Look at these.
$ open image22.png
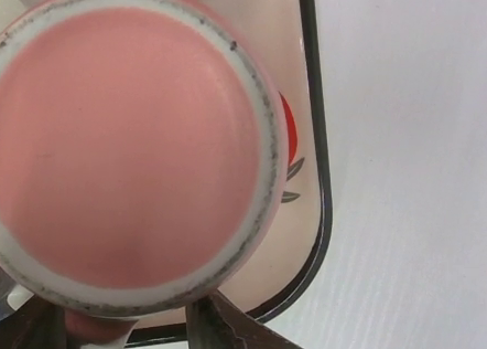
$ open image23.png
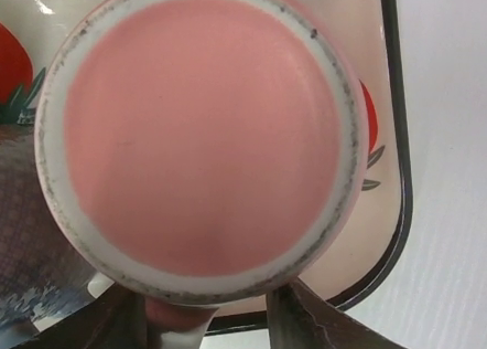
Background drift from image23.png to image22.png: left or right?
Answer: left
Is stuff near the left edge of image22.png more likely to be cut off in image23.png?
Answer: no
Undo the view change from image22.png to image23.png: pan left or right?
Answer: right
